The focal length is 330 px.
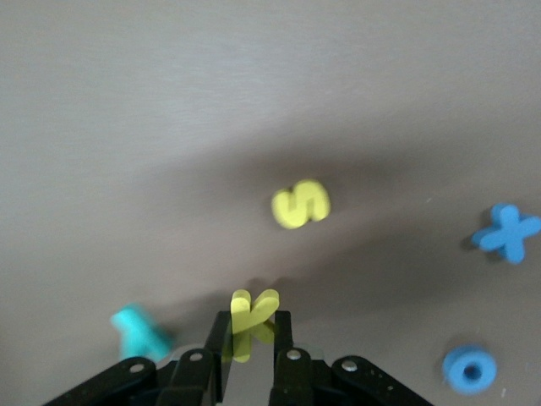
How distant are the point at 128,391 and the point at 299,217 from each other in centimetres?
9.7

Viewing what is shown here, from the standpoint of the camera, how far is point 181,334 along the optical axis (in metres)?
0.180

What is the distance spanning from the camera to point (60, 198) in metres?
0.164

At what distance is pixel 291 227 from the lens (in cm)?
16.7

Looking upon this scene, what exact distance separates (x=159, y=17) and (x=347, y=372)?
16.3cm

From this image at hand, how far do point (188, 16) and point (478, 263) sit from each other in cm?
18.7

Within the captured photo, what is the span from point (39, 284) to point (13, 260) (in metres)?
0.018

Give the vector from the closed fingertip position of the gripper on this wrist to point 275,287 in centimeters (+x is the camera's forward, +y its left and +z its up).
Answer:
(0.9, -1.2, 2.0)

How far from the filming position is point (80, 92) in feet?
0.501

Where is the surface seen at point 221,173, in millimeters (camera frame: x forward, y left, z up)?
(161, 25, 16)

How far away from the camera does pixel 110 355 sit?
0.603ft

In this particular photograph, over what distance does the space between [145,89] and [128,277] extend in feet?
0.317

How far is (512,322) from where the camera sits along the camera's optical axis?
0.178 meters

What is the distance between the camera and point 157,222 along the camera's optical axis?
166 mm

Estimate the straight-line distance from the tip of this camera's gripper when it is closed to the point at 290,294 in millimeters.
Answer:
27

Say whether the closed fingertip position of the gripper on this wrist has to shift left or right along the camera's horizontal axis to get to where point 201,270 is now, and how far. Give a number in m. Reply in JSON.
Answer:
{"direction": "left", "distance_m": 0.027}

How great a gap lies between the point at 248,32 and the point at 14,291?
0.593 ft

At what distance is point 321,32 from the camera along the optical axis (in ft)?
0.480

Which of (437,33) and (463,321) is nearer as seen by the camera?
(437,33)

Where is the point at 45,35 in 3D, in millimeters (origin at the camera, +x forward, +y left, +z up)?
(147, 103, 78)

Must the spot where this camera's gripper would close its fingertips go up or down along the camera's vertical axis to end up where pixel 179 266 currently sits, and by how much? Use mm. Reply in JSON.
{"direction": "up", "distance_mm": 31}

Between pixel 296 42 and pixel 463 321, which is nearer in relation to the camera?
pixel 296 42

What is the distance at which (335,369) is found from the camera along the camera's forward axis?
0.108 meters

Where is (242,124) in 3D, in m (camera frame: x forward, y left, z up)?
(0.155, 0.015, 0.039)
